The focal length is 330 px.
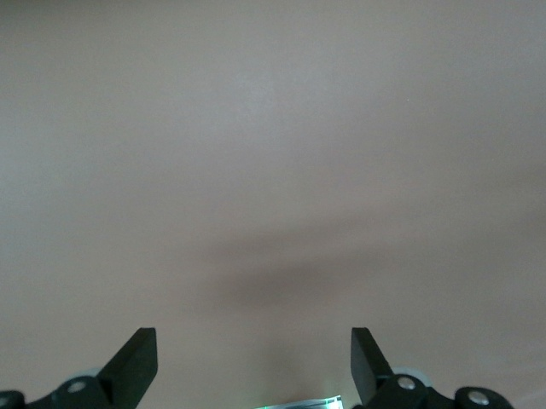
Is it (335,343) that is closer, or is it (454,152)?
(454,152)

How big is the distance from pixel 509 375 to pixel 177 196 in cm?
74.8

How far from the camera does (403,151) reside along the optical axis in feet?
1.927

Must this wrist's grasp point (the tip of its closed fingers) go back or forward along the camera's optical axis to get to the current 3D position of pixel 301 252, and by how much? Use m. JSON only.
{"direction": "forward", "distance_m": 0.460}

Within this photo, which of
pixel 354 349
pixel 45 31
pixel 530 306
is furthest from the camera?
pixel 530 306

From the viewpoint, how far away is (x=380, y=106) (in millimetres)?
575

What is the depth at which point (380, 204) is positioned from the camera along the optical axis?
0.605 m

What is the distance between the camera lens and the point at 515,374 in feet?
2.169

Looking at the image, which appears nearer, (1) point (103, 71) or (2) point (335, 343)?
(1) point (103, 71)

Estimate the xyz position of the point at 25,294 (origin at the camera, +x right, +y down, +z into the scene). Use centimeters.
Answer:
(-49.7, 17.1, 65.0)

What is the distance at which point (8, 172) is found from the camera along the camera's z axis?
0.608 m

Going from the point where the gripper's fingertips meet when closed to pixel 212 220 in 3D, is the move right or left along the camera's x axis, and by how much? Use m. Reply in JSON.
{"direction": "left", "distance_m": 0.107}

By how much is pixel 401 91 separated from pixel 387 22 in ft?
0.378

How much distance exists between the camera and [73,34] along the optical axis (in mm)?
562

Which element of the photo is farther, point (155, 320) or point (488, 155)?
point (155, 320)

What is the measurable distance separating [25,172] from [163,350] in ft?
1.414

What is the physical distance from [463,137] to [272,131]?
0.338 meters

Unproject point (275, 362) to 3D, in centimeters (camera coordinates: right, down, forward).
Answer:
(-0.1, 31.3, 66.7)

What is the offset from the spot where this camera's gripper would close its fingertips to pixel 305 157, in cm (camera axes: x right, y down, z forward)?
(6.4, -15.4, 42.8)

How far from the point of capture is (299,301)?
25.26 inches

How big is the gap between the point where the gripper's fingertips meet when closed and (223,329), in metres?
0.531

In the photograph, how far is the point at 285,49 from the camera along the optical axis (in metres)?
0.561

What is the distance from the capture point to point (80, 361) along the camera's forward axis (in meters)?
0.675

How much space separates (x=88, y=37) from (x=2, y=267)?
0.469m

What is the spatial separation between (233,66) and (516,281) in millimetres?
661

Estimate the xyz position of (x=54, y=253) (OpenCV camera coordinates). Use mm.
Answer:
(-429, 88, 634)

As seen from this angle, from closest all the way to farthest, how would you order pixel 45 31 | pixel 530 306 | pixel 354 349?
pixel 354 349
pixel 45 31
pixel 530 306
